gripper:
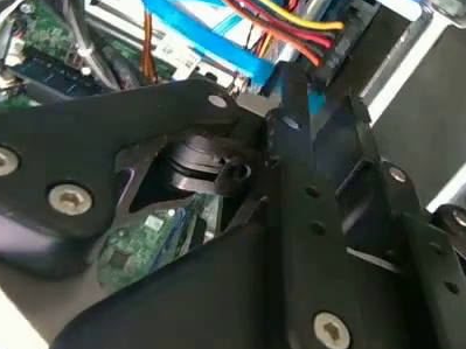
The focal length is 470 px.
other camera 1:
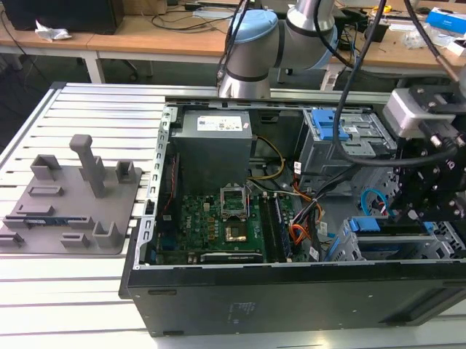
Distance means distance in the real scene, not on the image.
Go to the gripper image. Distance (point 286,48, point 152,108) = 8.2 cm
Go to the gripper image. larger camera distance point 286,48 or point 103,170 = Point 286,48
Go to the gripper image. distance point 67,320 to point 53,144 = 2.8 cm
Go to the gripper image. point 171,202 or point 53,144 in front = Point 53,144
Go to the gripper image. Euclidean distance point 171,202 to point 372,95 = 9.4 cm
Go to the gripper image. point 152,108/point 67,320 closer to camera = Point 67,320
